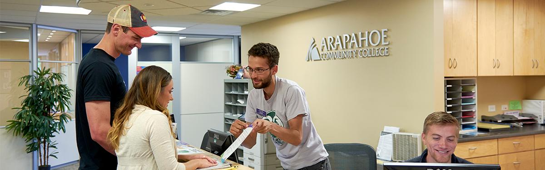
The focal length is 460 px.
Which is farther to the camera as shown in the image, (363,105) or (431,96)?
(363,105)

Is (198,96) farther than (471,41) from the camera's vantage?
Yes

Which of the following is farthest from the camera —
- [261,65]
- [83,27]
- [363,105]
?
[83,27]

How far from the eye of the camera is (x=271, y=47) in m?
2.57

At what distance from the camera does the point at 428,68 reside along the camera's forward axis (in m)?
4.43

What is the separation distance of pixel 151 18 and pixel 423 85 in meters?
4.25

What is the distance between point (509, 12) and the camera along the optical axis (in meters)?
4.97

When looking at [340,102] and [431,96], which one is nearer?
[431,96]

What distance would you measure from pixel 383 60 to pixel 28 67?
18.3ft

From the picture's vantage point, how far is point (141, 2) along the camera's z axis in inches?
191

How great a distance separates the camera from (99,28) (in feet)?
27.1

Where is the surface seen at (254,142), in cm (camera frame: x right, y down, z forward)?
(-11, 34, 271)

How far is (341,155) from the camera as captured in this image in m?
3.04

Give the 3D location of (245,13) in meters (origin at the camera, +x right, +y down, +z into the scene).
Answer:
(-0.38, -1.01, 6.39)

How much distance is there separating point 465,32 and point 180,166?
359 centimetres

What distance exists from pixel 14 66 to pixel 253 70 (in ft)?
19.7

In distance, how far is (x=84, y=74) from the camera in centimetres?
206

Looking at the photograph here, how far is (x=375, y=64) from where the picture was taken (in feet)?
16.6

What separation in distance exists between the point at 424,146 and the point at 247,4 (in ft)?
8.87

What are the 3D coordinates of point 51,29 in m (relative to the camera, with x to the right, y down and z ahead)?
(-3.77, -0.94, 7.77)

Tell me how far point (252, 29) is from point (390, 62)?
325 cm

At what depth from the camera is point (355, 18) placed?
529 cm

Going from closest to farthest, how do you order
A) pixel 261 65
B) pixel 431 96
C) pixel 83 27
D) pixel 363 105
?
pixel 261 65 → pixel 431 96 → pixel 363 105 → pixel 83 27
